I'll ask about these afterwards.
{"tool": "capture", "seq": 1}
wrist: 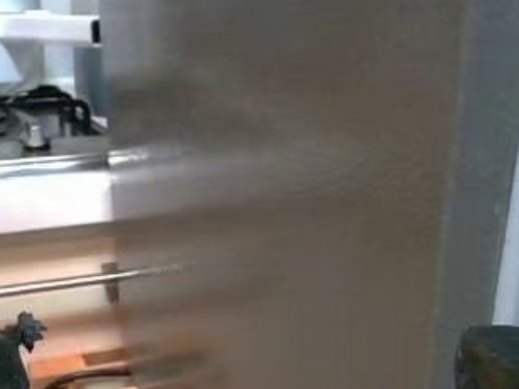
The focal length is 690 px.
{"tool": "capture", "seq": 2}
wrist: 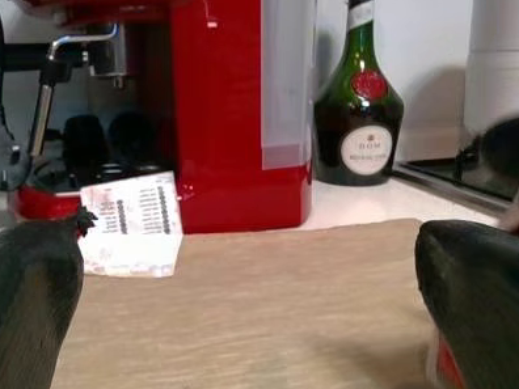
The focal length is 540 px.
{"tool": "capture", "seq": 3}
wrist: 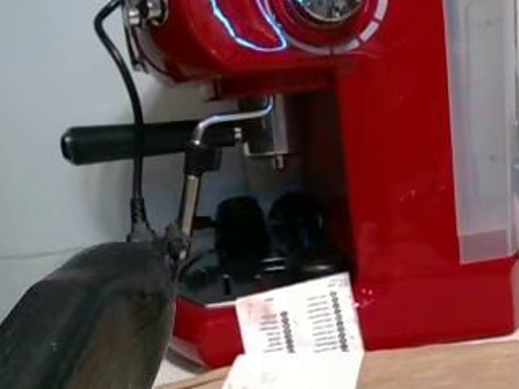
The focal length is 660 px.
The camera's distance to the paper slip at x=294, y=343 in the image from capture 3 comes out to 15.7 inches.
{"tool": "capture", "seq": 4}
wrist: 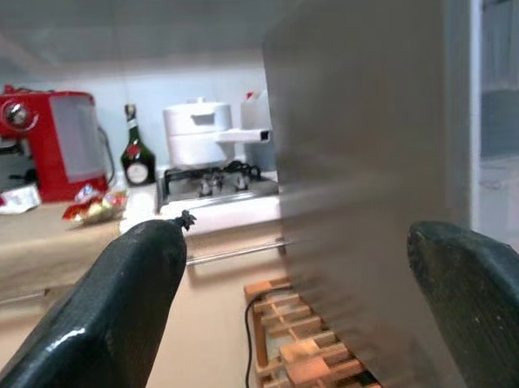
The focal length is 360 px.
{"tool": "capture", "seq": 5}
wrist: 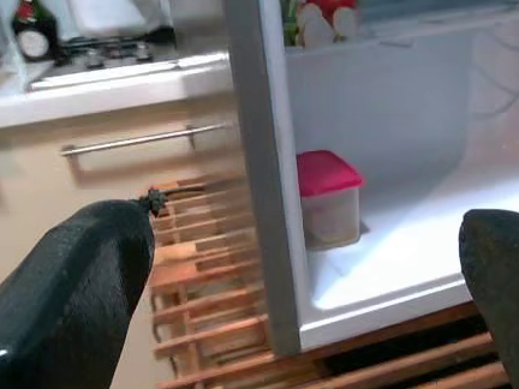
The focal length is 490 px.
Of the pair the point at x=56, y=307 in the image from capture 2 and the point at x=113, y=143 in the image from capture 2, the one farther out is the point at x=113, y=143 in the image from capture 2.
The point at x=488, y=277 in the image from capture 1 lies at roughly 8.3 inches from the camera.
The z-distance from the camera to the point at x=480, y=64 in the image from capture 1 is 7.5 inches.
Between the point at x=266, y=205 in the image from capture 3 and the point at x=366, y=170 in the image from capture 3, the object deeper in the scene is the point at x=266, y=205 in the image from capture 3.
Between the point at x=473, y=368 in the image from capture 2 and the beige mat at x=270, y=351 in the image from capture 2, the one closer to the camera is the point at x=473, y=368 in the image from capture 2.
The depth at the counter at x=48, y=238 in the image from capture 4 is 23.4 inches.
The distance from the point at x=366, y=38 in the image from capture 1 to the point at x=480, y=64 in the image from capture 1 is 1.7 inches.
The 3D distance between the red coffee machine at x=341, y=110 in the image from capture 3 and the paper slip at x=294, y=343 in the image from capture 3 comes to 5.7 inches.
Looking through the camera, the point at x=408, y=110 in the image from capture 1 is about 8.2 inches away.
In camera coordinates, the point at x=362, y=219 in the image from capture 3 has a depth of 16.0 inches.
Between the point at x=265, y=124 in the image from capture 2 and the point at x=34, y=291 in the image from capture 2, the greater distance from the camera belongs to the point at x=265, y=124 in the image from capture 2.
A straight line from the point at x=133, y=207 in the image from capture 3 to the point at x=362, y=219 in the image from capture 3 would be 6.4 inches long.
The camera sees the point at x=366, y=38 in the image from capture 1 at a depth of 8.8 inches.
